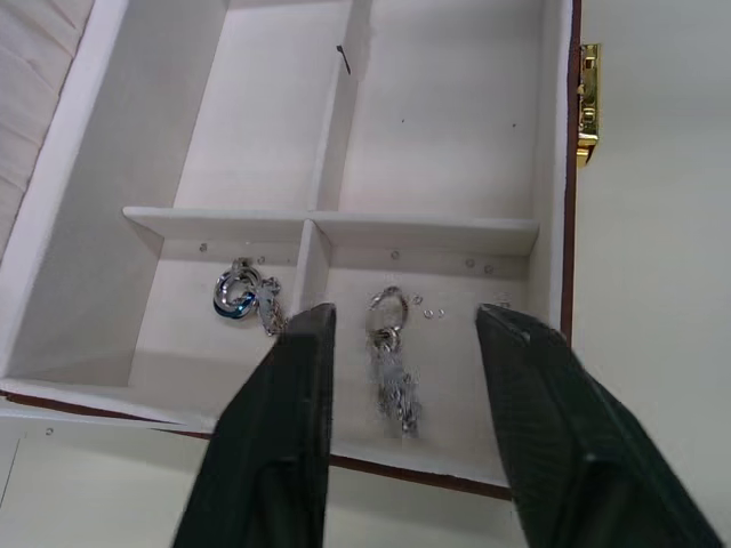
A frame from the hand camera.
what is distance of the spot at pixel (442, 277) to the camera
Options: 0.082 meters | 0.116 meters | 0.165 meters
0.165 meters

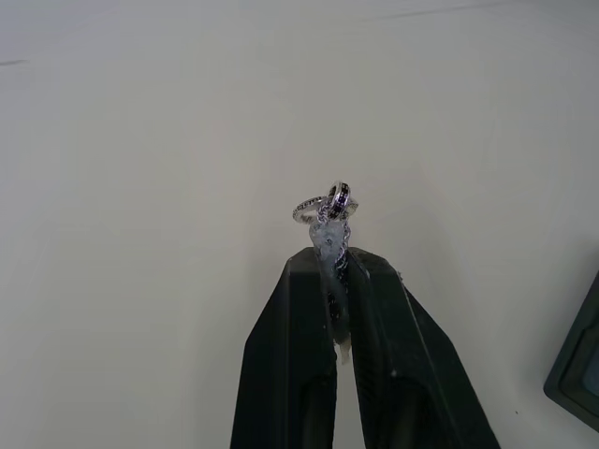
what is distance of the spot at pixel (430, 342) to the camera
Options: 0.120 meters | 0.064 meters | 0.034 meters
0.064 meters

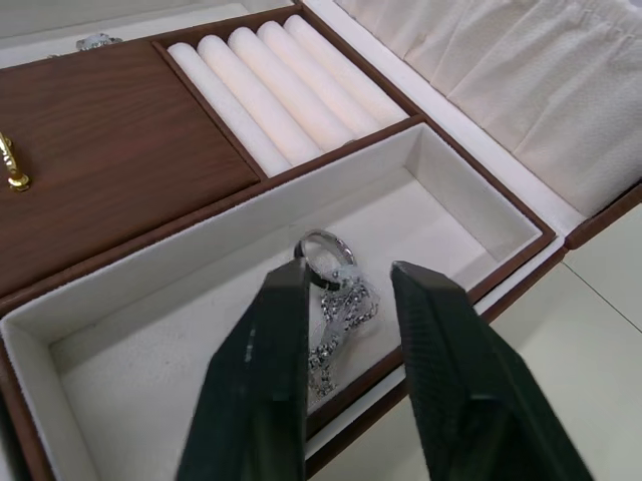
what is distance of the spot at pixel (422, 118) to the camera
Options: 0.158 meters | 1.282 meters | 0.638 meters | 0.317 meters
0.158 meters

